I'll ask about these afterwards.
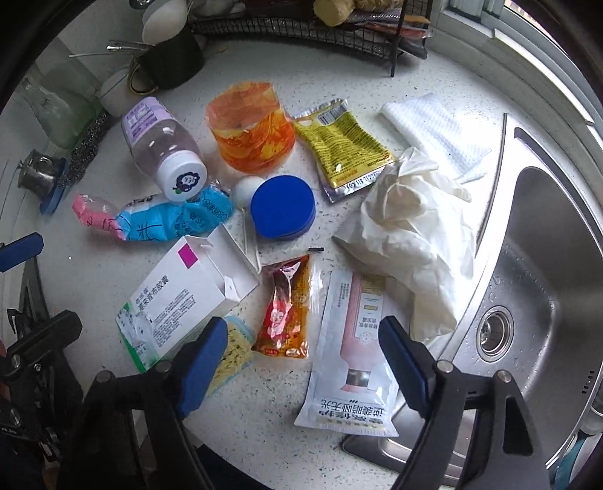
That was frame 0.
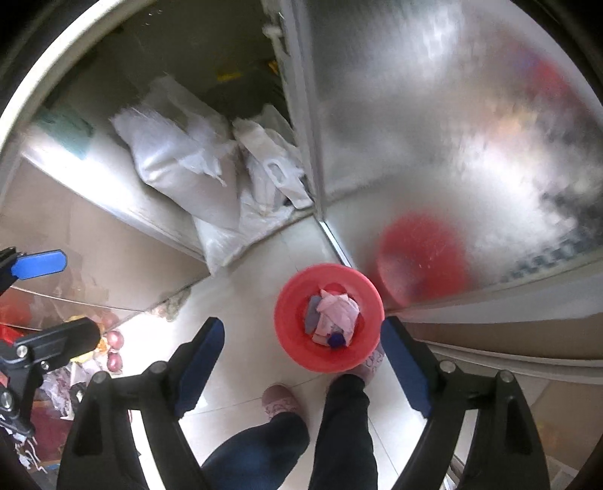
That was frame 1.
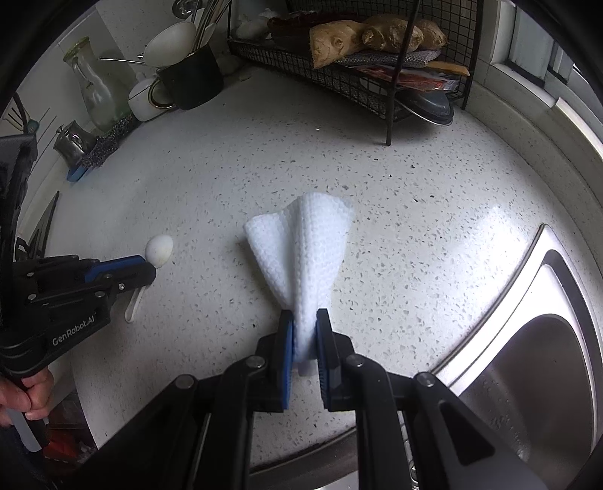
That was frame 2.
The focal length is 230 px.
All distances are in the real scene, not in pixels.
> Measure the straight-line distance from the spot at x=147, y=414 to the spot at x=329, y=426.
It comes to 0.107 meters.
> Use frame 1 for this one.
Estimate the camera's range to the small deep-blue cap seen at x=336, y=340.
Depth: 0.612 meters.
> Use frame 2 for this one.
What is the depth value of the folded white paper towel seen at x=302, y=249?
Estimated at 0.128 meters.
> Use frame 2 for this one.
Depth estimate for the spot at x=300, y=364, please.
Somewhere near 0.112 meters.
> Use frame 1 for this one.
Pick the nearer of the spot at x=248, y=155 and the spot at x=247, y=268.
The spot at x=248, y=155 is nearer the lens.
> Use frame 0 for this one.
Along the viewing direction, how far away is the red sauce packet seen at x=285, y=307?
It's roughly 0.144 meters from the lens.
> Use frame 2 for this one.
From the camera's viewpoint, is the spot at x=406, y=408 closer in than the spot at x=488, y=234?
yes
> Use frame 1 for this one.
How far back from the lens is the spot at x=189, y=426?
It's roughly 0.646 meters from the lens.
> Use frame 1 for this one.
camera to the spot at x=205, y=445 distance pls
Roughly 0.619 meters.
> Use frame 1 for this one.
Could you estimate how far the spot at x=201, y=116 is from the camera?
About 0.334 meters from the camera.
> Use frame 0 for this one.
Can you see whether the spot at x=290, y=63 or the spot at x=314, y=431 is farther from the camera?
The spot at x=290, y=63 is further.
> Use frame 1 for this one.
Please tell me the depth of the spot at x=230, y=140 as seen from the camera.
Its depth is about 0.427 meters.
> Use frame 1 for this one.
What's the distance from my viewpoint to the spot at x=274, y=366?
0.671 meters, roughly.
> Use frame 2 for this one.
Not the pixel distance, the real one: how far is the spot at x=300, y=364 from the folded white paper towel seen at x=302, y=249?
Looks like 0.063 meters.
